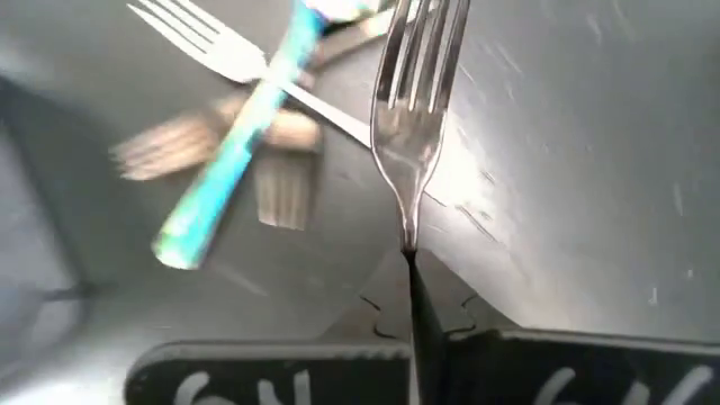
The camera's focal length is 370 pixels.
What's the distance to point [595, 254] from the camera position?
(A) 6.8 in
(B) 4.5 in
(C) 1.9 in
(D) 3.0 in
A
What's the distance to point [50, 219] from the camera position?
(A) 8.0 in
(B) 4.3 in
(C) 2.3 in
A
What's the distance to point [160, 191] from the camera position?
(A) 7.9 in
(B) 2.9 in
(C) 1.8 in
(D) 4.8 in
A
